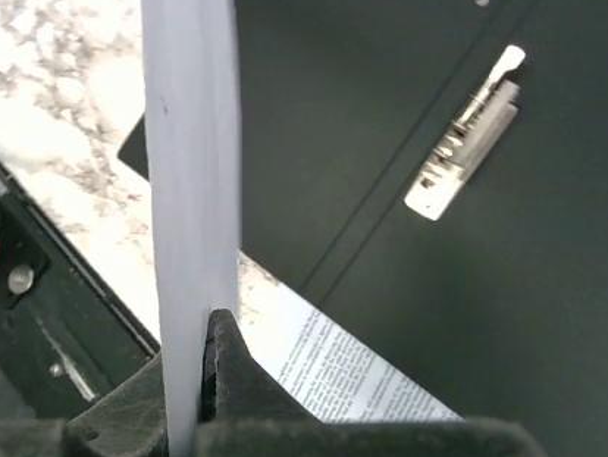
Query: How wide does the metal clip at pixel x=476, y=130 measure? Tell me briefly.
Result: About 3 cm.
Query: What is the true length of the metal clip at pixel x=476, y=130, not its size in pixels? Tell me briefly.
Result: 11 cm or so.
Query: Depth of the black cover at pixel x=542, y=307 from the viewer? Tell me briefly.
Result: Its depth is about 38 cm.
